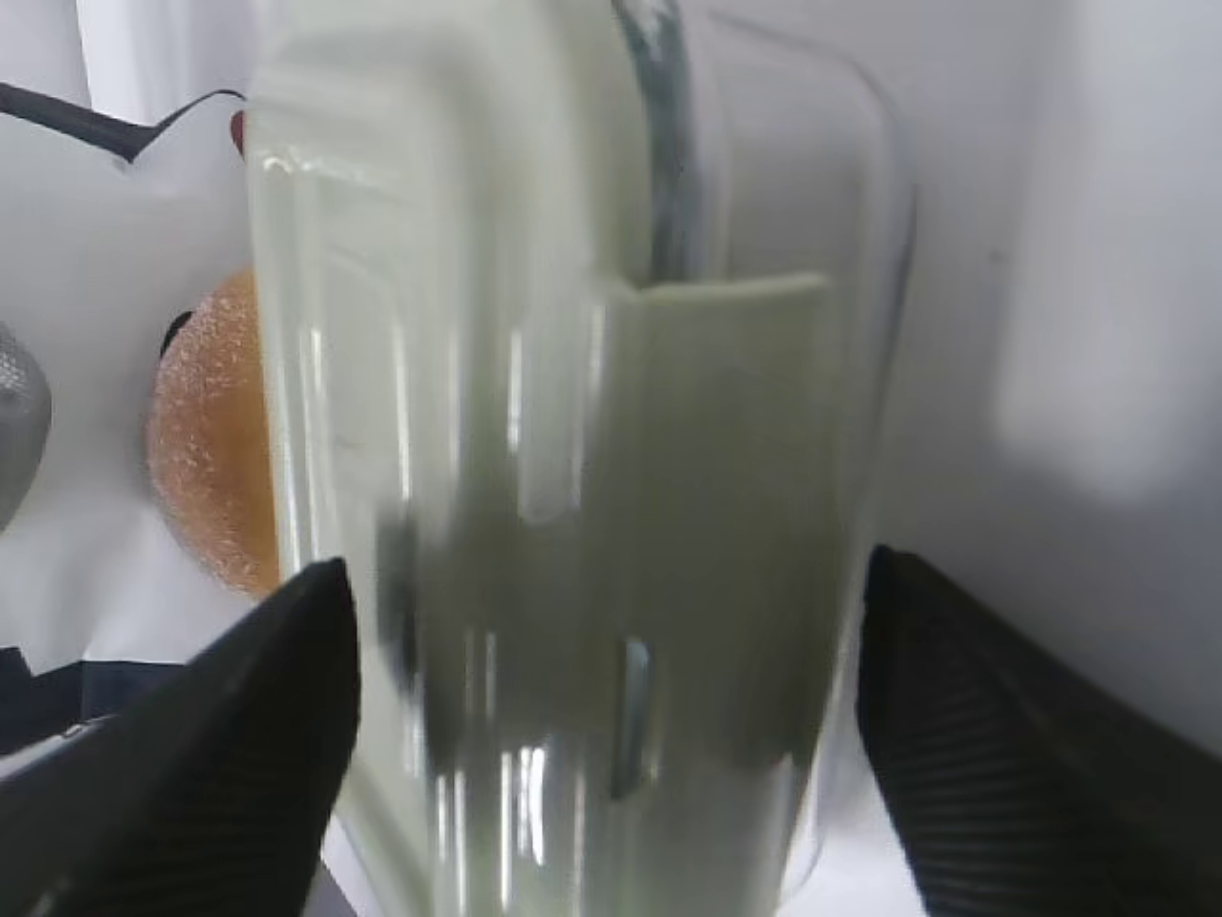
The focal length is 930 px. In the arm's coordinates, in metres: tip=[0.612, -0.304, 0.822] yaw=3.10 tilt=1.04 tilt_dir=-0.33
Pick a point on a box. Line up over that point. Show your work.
Box: pixel (571, 476)
Going straight down, the gripper lands at: (606, 620)
Offset right in the image ≈ 0.028 m, ignoring height (the point only appears left of the landing spot because of the viewpoint)
Offset up in the image ≈ 0.028 m
Image right, in the arm's axes = (cos(yaw), sin(yaw)) = (cos(3.10), sin(3.10)) = (-0.999, 0.042)
Image up, in the arm's axes = (-sin(yaw), cos(yaw)) = (-0.042, -0.999)
Move = offset right × image right + offset up × image up = 0.028 × (-0.999, 0.042) + 0.028 × (-0.042, -0.999) = (-0.029, -0.027) m
Goal = tip + move = (0.612, -0.304) + (-0.029, -0.027) = (0.583, -0.331) m
Length of the move = √((-0.029)² + (-0.027)²) = 0.040 m
Lined up before moving (within 0.02 m)? 0.040 ≥ 0.02, so no
